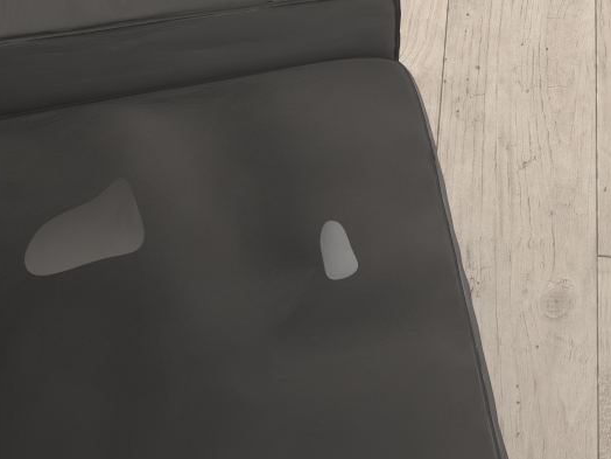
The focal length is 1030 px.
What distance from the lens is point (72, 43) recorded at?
3.55ft

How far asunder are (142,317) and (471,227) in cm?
71

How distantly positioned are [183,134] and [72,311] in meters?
0.22

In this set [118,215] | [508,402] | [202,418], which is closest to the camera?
[202,418]

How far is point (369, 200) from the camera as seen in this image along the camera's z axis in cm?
103

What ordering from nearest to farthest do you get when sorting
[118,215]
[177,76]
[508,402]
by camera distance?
[118,215] → [177,76] → [508,402]

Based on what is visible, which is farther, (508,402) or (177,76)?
(508,402)

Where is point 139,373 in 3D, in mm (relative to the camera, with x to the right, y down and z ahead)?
(-151, 131, 982)

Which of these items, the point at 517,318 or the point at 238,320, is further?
the point at 517,318

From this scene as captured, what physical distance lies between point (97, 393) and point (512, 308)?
0.73 metres

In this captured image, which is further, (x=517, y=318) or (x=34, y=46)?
(x=517, y=318)

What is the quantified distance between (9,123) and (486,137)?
784 millimetres

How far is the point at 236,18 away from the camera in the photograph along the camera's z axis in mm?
1074

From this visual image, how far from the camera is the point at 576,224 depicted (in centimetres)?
157

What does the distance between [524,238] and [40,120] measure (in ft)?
2.50

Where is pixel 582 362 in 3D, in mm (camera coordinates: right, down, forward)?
(401, 193, 1477)

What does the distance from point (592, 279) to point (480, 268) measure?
17 cm

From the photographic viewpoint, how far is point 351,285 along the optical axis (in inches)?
38.9

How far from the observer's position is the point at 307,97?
3.60 ft

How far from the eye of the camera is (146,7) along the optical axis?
1.07m

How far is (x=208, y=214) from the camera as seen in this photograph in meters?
1.05

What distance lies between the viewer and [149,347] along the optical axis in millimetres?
989

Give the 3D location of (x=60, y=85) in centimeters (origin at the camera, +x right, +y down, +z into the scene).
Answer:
(-27, -16, 115)
